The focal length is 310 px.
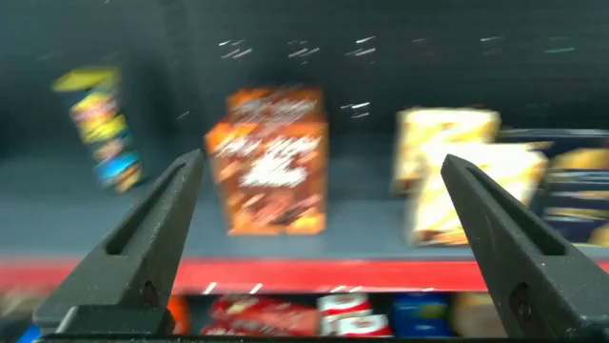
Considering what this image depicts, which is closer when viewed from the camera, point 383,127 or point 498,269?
point 498,269

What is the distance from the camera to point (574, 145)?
1.525 feet

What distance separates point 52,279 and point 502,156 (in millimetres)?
606

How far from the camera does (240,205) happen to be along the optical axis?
440 mm

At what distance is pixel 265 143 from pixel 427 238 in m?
0.245

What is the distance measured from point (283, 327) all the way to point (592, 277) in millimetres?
649

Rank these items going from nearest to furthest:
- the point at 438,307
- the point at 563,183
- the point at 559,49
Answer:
the point at 563,183 < the point at 559,49 < the point at 438,307

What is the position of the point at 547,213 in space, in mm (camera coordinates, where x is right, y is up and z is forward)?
(310, -54, 394)

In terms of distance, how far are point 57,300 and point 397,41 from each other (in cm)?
56.5

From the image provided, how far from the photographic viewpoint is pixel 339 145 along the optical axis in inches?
25.03

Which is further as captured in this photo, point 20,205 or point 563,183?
point 20,205

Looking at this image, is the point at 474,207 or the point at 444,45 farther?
the point at 444,45

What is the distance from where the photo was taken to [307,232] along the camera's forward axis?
17.91 inches

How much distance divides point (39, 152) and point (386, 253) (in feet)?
2.411

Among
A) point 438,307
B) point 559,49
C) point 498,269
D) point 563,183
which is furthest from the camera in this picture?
point 438,307

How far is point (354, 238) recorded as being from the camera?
44.1cm

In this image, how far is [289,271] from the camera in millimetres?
420

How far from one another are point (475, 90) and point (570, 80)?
0.505ft

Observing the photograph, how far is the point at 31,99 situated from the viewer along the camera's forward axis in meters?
0.634

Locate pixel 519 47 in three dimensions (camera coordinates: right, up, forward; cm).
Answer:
(36.0, 20.6, 51.9)

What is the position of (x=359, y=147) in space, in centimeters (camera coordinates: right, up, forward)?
(11.4, 4.8, 62.8)

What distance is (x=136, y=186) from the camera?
0.564m

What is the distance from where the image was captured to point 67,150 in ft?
2.241
